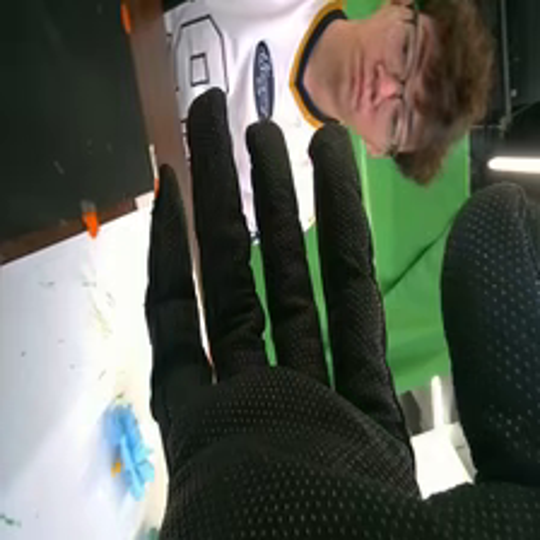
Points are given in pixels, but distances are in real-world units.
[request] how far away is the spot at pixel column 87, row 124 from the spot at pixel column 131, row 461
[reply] 16 cm
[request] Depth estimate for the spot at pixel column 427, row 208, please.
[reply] 131 cm
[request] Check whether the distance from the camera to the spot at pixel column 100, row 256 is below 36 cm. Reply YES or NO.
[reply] YES
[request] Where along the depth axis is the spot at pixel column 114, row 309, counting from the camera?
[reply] 23 cm
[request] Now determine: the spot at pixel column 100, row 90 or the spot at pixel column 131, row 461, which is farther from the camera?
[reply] the spot at pixel column 100, row 90
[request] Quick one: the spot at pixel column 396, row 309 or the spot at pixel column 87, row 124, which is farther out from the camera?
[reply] the spot at pixel column 396, row 309
